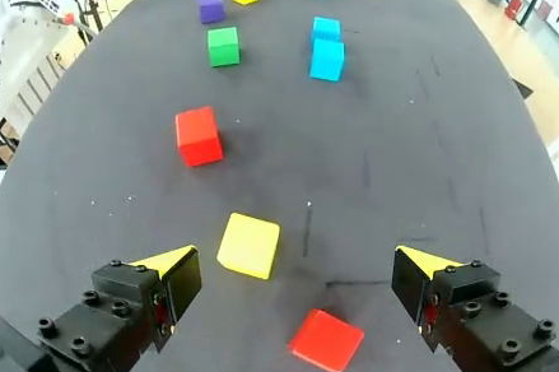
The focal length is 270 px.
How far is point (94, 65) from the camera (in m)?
0.252
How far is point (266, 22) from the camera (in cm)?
32.0
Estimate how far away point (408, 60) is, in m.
0.311
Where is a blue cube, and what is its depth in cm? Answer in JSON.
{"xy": [327, 51], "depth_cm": 24.9}
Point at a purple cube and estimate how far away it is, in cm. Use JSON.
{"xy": [212, 5], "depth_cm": 28.9}
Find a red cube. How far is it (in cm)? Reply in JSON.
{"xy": [198, 133], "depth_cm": 18.0}
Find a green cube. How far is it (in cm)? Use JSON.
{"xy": [223, 41], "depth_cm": 24.2}
